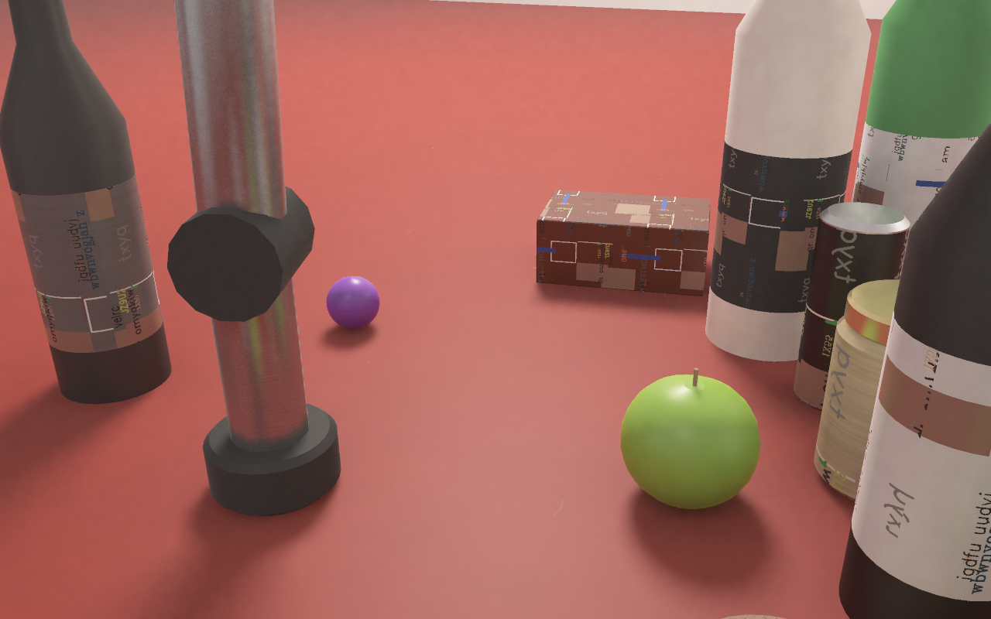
> What distance is the surface at column 871, row 152 from the camera at?
~67.2 cm
> What distance is the surface at column 115, row 1 from the camera at?
~363.0 cm
> What distance is the ball located at column 353, row 302 from the camera at?
~68.1 cm
> What distance is the box located at column 624, row 242 from the camera at?
~75.6 cm
> What distance is the surface at column 749, row 312 from the camera at?
~63.9 cm
> What distance is the surface at column 936, row 240 from the camera at?
~33.1 cm
> Estimate the camera's range to the surface at column 863, row 189.
~68.6 cm
> How far off is the surface at column 516, row 562 from whoever took this picture?
~44.8 cm
